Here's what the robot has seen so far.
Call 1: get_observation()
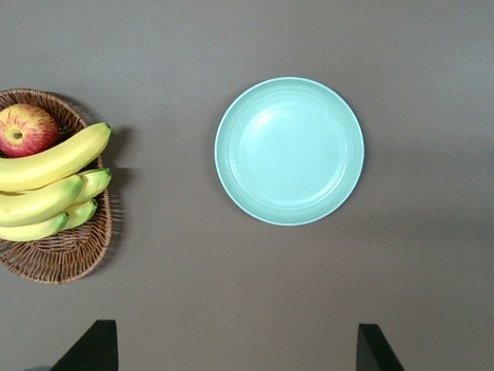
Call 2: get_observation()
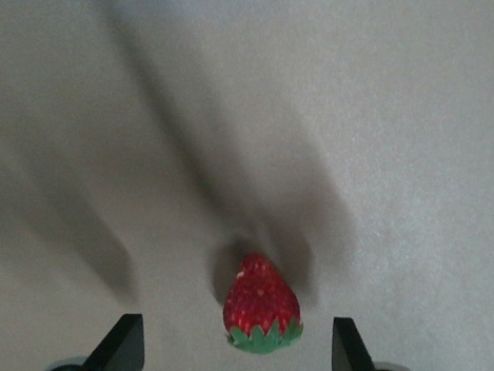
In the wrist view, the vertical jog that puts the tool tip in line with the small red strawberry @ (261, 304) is 23 mm up.
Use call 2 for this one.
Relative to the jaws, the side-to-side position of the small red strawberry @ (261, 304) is 10 mm to the right.
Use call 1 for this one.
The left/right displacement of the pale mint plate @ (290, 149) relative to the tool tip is 46 mm to the right.
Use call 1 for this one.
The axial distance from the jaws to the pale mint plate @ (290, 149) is 408 mm.
